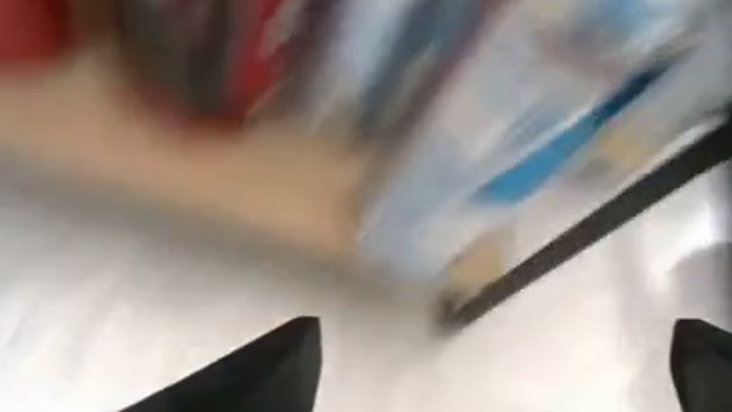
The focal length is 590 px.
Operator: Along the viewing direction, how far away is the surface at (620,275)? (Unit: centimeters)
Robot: 34.9 cm
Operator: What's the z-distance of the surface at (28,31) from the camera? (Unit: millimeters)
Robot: 201 mm
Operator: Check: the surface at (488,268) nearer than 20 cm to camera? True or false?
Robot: False
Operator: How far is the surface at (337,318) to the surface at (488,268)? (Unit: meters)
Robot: 0.074 m
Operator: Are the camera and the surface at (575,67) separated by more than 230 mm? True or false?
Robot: False
